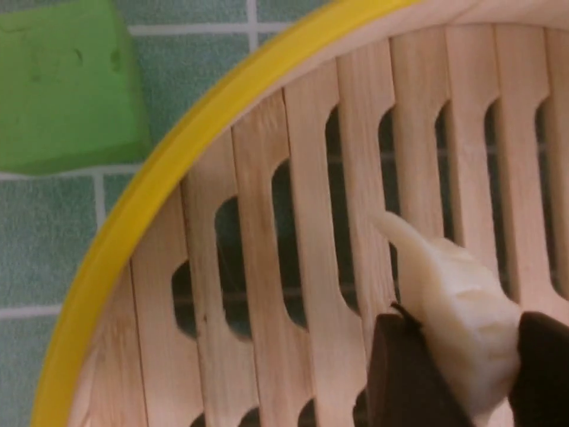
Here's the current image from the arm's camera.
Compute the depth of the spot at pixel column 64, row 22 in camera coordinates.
roughly 4.9 in
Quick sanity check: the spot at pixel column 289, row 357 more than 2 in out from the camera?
yes
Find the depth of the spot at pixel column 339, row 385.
roughly 5.4 in
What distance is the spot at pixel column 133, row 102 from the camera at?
roughly 5.1 in
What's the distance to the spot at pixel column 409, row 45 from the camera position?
roughly 5.7 in
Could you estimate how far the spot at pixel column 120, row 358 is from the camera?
roughly 5.0 in
